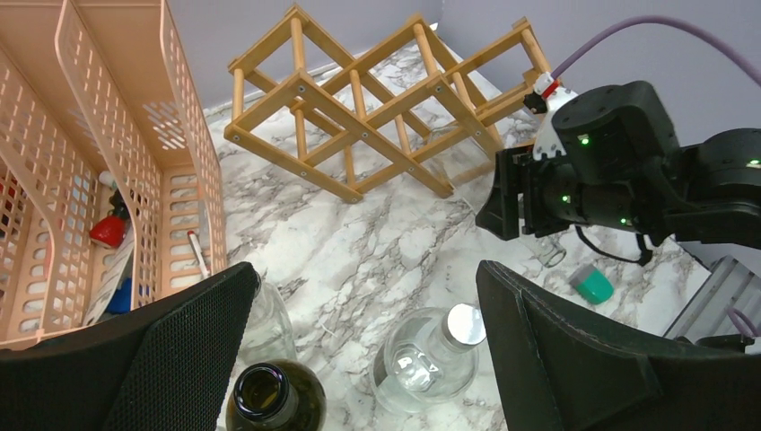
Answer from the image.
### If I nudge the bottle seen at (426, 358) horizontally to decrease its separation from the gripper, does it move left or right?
left

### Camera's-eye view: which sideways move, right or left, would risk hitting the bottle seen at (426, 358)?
right

